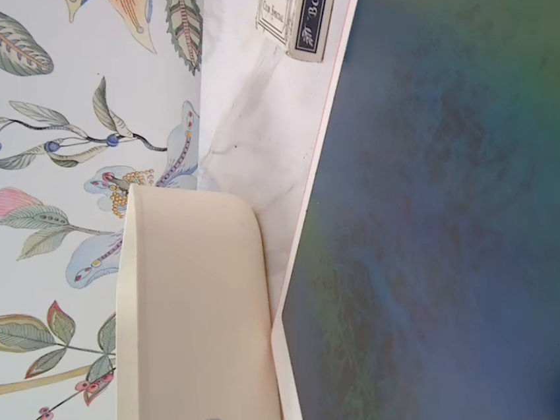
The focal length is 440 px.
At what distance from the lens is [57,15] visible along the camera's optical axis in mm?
542

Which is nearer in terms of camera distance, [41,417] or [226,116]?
[226,116]

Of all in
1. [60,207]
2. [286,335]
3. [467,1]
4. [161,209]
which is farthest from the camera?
[60,207]

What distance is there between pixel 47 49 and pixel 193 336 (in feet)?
1.298

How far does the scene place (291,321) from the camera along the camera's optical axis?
0.254m

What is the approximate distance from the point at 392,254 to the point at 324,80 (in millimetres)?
122

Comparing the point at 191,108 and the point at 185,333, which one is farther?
the point at 191,108

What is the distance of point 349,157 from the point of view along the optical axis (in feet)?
0.592

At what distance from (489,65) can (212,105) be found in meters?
0.405

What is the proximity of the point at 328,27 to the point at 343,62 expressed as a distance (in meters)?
0.038

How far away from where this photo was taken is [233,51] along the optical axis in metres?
0.404

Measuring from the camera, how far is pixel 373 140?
159 mm

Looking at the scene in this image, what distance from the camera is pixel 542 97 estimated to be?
0.258 ft

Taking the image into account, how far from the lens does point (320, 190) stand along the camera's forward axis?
0.216 meters

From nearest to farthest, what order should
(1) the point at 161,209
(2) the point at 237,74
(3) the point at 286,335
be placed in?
(3) the point at 286,335, (1) the point at 161,209, (2) the point at 237,74

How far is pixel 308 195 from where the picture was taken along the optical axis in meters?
0.231

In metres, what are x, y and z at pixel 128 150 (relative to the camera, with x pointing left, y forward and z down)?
(0.165, 0.590, -0.066)

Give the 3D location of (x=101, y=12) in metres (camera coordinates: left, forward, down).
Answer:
(0.182, 0.552, -0.202)

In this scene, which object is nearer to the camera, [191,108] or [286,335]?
[286,335]

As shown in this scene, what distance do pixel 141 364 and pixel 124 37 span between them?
0.407 meters

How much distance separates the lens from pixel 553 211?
75 millimetres

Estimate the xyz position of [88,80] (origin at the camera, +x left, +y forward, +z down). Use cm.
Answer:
(19.7, 56.3, -13.4)

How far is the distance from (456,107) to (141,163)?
1.735ft
